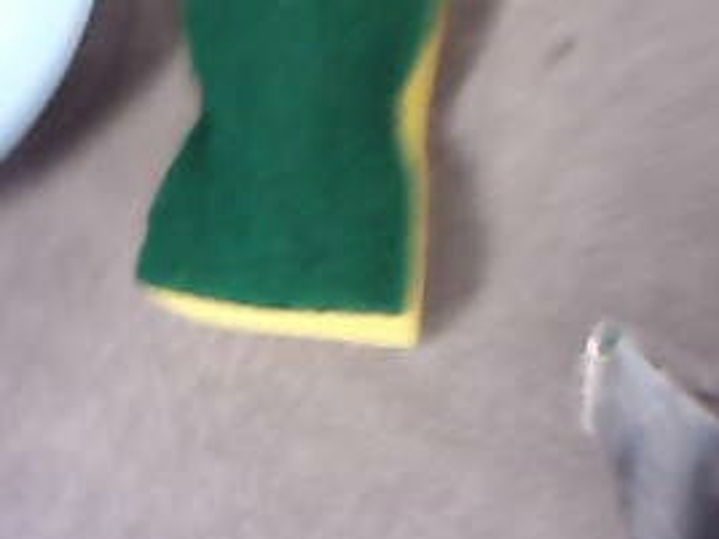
The range from the camera to the cloth at <299, 127> is 287 mm.
As the crow flies, the surface at <122, 526> to the cloth at <299, 127> is 109 mm.
The surface at <473, 178> has a depth from the camera of 309 mm.
Looking through the camera, the surface at <36, 473> is about 314 mm away.
